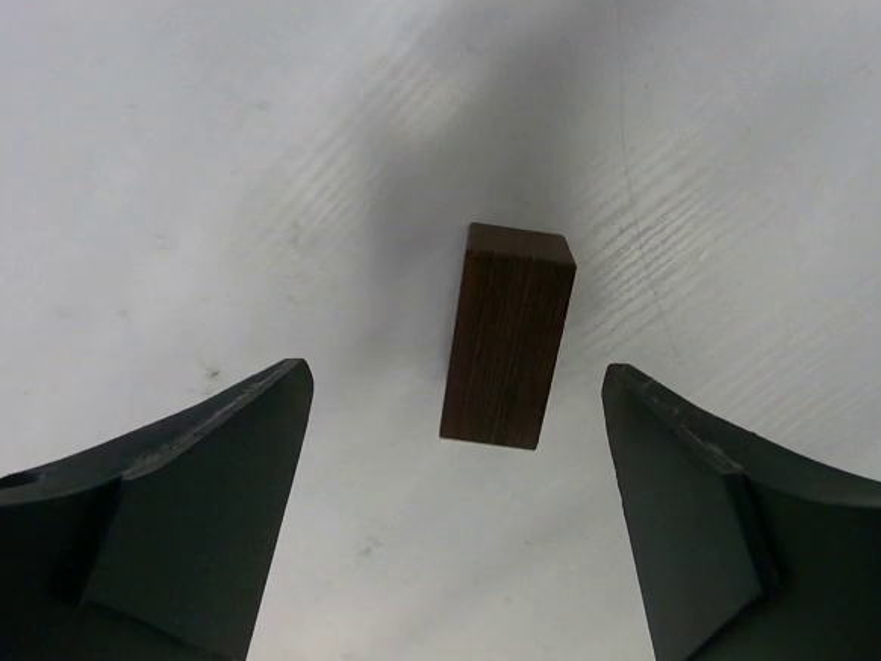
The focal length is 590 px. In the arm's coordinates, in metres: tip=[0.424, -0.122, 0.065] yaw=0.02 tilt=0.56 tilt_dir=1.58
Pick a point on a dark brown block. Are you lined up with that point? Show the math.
Dark brown block: pixel (519, 271)
Spot straight below the gripper: (458, 352)
Offset right in the image ≈ 0.016 m
Offset up in the image ≈ 0.024 m
Image right, in the arm's axes = (cos(yaw), sin(yaw)) = (cos(0.02), sin(0.02)) = (1.000, 0.020)
Image up, in the arm's axes = (-sin(yaw), cos(yaw)) = (-0.020, 1.000)
Move = offset right · image right + offset up · image up = 0.016 · (1.000, 0.020) + 0.024 · (-0.020, 1.000) = (0.016, 0.024) m
Target = tip + move = (0.424, -0.122) + (0.016, 0.024) = (0.440, -0.098) m
Distance to move = √(0.016² + 0.024²) = 0.029 m
Lined up (within 0.02 m)? 0.029 ≥ 0.02, so no
